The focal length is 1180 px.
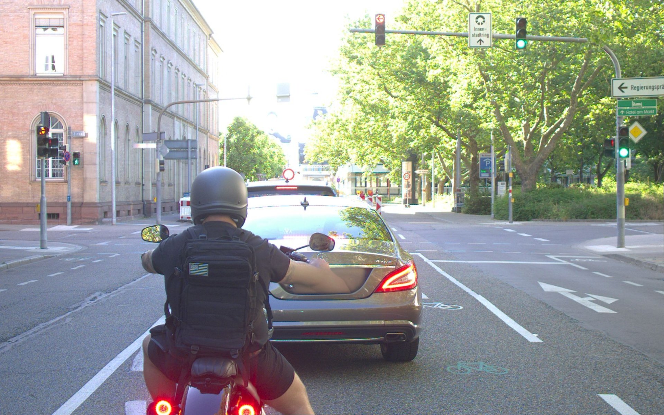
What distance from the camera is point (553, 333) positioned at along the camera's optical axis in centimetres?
1253

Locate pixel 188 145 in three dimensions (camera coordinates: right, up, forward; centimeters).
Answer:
(-771, 315, 6473)

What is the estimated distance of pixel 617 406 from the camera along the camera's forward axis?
27.7 ft

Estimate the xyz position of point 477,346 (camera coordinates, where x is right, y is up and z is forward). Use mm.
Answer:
(1428, -1374, 11432)

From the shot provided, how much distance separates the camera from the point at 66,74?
48.2 metres

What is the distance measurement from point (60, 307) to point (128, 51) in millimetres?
39645

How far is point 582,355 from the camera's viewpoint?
10973mm

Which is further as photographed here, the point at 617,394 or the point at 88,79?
the point at 88,79

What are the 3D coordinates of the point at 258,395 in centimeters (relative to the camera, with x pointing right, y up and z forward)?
(-31, -82, 510)

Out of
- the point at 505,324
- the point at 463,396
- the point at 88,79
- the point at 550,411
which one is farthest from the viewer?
the point at 88,79

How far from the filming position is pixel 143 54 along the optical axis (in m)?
57.3

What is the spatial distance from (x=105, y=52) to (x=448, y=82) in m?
26.4

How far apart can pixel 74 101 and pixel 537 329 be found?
3800 centimetres

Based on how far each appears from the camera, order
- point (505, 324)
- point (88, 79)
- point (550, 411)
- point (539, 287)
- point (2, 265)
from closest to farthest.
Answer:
point (550, 411) < point (505, 324) < point (539, 287) < point (2, 265) < point (88, 79)

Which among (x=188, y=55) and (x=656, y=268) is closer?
(x=656, y=268)

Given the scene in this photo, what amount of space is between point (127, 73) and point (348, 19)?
24521mm

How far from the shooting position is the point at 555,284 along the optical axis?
19139 millimetres

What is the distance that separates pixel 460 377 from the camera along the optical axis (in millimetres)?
9597

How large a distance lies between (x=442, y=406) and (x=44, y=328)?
21.0ft

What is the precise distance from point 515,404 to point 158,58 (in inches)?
2121

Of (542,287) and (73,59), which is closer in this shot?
(542,287)

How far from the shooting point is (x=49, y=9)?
4829 cm

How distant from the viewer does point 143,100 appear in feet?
188
